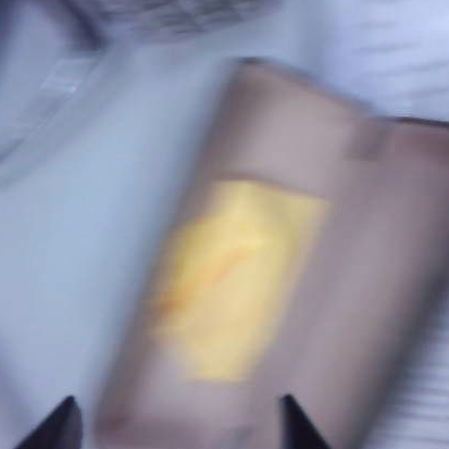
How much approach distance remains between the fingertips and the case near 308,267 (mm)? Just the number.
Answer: 106
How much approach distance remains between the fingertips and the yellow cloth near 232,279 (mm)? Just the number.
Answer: 104
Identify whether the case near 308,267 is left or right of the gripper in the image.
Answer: right
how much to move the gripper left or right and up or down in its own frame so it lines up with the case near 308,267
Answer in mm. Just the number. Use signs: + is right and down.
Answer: [41, 49]
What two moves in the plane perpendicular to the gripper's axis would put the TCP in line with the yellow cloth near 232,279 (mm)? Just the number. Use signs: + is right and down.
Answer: [9, 55]
